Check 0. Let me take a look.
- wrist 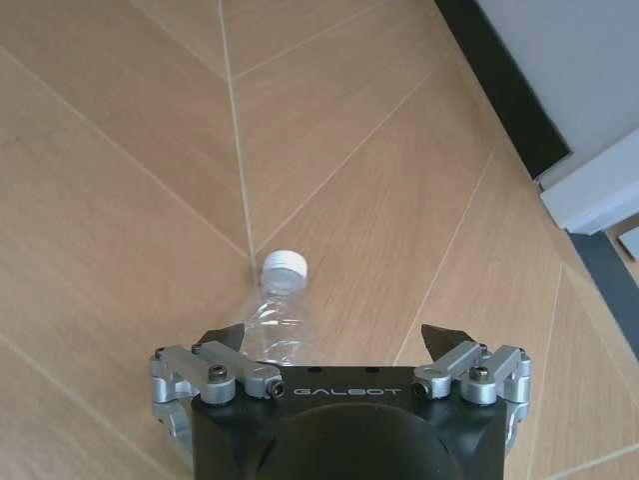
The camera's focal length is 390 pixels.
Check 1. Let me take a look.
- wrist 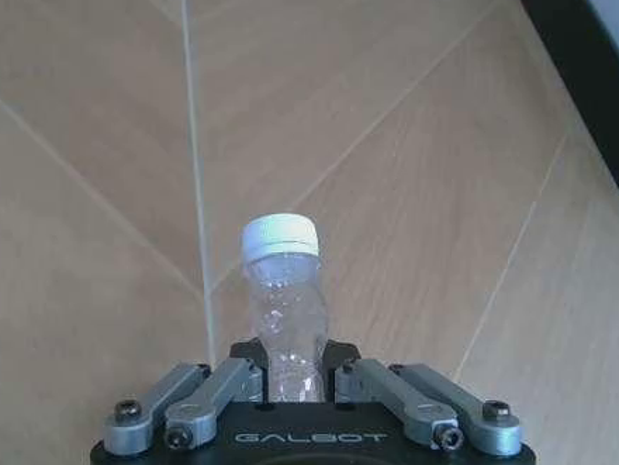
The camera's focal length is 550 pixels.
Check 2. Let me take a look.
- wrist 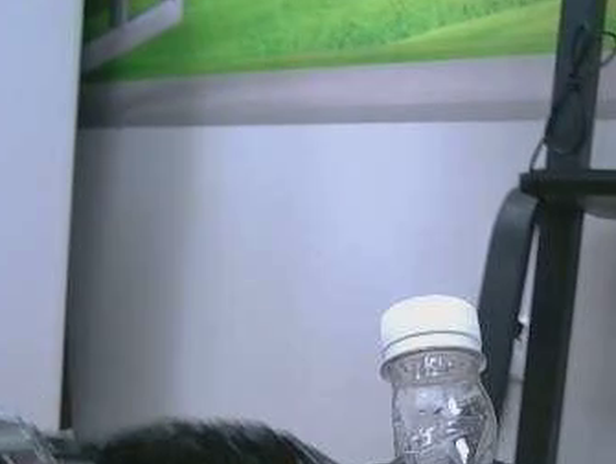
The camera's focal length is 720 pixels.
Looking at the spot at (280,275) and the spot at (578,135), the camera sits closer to the spot at (578,135).
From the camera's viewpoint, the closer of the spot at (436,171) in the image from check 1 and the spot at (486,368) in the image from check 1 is the spot at (486,368) in the image from check 1.
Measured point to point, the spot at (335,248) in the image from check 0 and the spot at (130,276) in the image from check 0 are 0.168 m apart.
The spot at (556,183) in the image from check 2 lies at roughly 0.598 m from the camera.
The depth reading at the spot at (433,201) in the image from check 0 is 0.437 m.
